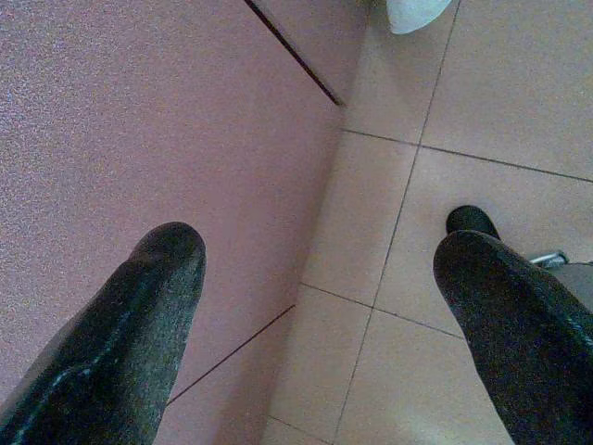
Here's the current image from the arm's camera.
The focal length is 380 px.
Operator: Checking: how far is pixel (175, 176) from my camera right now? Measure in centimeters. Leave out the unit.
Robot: 30.4
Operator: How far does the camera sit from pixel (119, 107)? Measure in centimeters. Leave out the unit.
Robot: 24.3
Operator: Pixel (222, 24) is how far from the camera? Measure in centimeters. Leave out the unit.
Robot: 30.2
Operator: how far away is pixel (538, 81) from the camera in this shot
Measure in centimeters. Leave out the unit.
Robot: 57.5
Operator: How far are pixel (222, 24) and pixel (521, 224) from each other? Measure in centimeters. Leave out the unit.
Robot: 55.2
